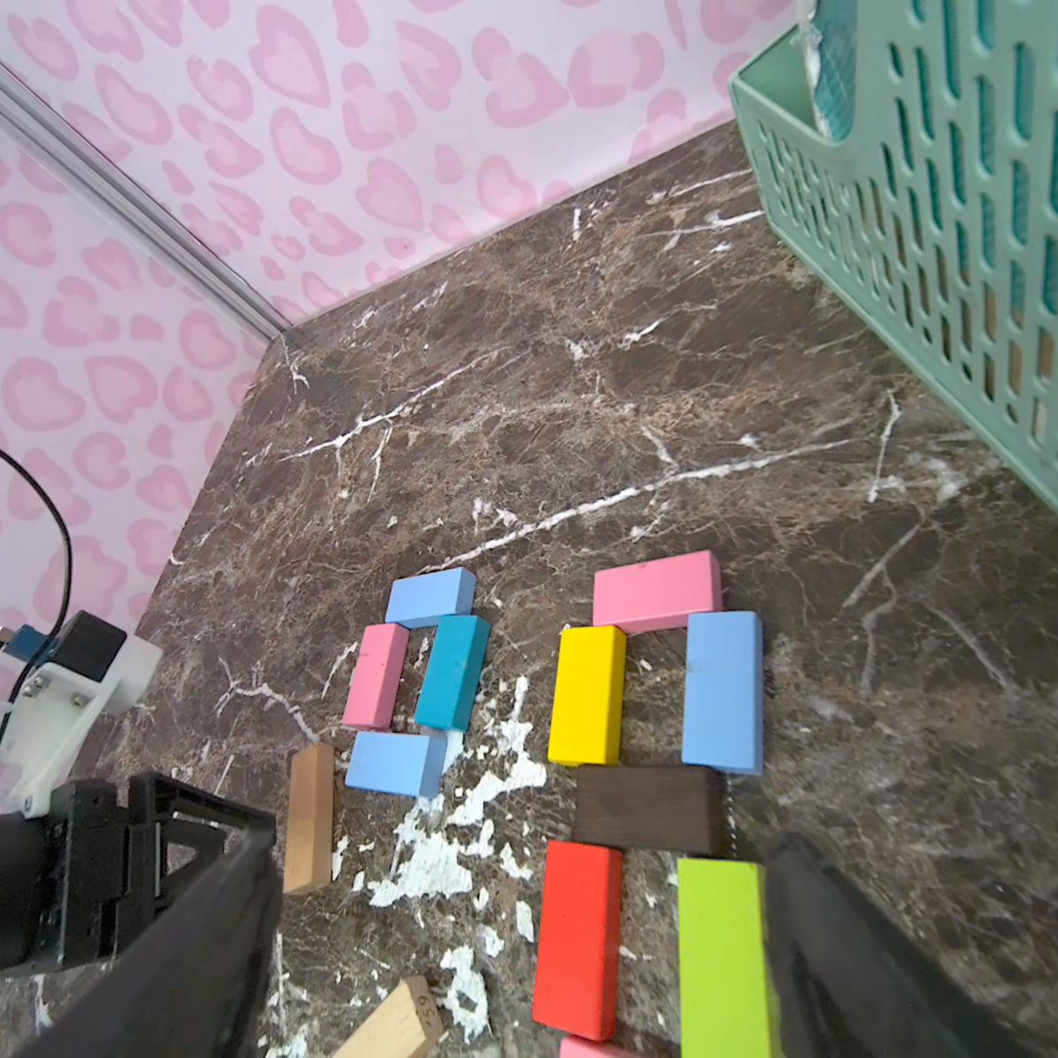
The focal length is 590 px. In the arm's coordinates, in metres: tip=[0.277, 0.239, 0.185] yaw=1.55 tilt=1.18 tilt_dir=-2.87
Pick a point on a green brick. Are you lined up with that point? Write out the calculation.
Green brick: pixel (719, 954)
Where the gripper would land, going straight down: (795, 940)
Gap right in the image ≈ -0.023 m
Gap up in the image ≈ -0.003 m
Image right, in the arm's axes = (cos(yaw), sin(yaw)) = (cos(1.55), sin(1.55)) = (0.021, 1.000)
Image up, in the arm's axes = (-sin(yaw), cos(yaw)) = (-1.000, 0.021)
Move = gap right × image right + gap up × image up = -0.023 × (0.021, 1.000) + (-0.003) × (-1.000, 0.021) = (0.003, -0.023) m
New position = tip + move = (0.277, 0.239) + (0.003, -0.023) = (0.280, 0.216) m
Distance to move = √(0.003² + (-0.023)²) = 0.023 m
Lined up (within 0.02 m)? 0.023 ≥ 0.02, so no
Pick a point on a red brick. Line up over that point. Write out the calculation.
Red brick: pixel (580, 935)
Where the gripper would land, going straight down: (795, 940)
Gap right in the image ≈ -0.078 m
Gap up in the image ≈ 0.003 m
Image right, in the arm's axes = (cos(yaw), sin(yaw)) = (cos(1.55), sin(1.55)) = (0.021, 1.000)
Image up, in the arm's axes = (-sin(yaw), cos(yaw)) = (-1.000, 0.021)
Move = gap right × image right + gap up × image up = -0.078 × (0.021, 1.000) + 0.003 × (-1.000, 0.021) = (-0.005, -0.078) m
New position = tip + move = (0.277, 0.239) + (-0.005, -0.078) = (0.272, 0.161) m
Distance to move = √((-0.005)² + (-0.078)²) = 0.078 m
Lined up before the move (within 0.02 m)? 0.078 ≥ 0.02, so no
